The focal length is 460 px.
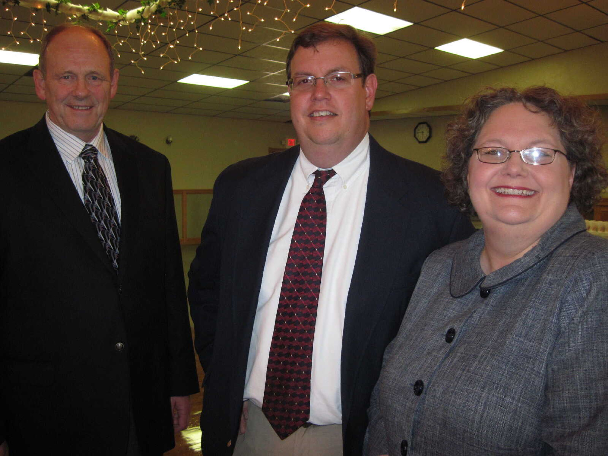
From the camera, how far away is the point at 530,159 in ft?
3.91

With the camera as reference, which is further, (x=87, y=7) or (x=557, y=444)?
(x=87, y=7)

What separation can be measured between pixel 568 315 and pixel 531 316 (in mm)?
78

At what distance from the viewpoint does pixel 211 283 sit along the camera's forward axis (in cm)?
187

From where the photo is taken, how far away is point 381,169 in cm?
161

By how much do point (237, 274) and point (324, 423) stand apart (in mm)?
563

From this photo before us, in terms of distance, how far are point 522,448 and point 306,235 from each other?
0.85 metres

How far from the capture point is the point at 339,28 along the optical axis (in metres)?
1.61

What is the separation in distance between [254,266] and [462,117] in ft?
2.70

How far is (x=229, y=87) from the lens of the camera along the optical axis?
9.55 meters

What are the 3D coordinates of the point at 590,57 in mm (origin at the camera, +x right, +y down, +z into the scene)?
(4877, -2901, 7840)

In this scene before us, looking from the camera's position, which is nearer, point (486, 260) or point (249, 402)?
point (486, 260)

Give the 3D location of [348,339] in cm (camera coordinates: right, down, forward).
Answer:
(13, 34, 141)

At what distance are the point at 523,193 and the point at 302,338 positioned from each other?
0.77m

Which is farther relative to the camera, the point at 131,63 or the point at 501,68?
the point at 501,68

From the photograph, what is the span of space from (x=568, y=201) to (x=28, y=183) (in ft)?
5.37

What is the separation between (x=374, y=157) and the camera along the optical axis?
1.65 m

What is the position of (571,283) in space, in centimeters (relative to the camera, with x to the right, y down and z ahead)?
(59, 12, 102)

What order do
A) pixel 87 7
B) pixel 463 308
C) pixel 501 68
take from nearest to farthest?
pixel 463 308
pixel 87 7
pixel 501 68

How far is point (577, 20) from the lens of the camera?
6227 millimetres

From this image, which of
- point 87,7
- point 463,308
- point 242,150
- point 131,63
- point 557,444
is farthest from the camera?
point 242,150

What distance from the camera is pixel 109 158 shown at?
5.89 ft

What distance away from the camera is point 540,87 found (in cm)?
123
